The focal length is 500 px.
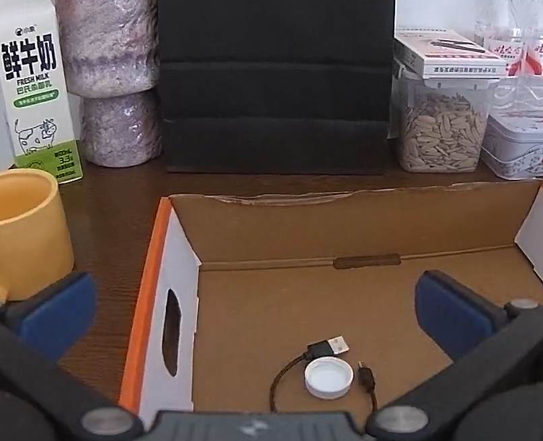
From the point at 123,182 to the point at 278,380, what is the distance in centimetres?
32.1

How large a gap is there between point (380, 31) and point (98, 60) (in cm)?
30.2

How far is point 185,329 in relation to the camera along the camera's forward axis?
330 millimetres

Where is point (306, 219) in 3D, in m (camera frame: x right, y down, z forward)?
(0.028, -0.001, 0.395)

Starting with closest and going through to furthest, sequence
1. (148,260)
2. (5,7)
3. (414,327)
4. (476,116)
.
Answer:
1. (148,260)
2. (414,327)
3. (5,7)
4. (476,116)

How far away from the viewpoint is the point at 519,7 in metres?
0.550

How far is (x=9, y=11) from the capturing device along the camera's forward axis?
0.430 metres

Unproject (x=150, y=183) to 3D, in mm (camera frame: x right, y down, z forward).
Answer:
(-134, -40, 546)

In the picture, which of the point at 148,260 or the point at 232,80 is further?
the point at 232,80

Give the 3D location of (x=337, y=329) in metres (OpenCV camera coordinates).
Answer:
(0.047, 0.080, 0.355)

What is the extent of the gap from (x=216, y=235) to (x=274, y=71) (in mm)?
214

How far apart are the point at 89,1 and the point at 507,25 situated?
50.0cm

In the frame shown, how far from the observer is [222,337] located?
1.141 feet

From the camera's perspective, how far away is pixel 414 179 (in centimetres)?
55.6

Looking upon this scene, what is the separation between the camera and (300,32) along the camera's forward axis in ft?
1.625

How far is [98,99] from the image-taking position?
53.8 cm

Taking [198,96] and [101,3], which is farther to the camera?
[198,96]

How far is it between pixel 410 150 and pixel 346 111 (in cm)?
9.0

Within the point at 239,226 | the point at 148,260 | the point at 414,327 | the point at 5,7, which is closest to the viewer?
the point at 148,260

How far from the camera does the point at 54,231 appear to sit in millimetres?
373

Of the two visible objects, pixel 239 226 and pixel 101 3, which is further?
pixel 101 3

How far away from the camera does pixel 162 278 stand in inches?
12.33

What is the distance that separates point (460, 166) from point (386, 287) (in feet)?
0.796
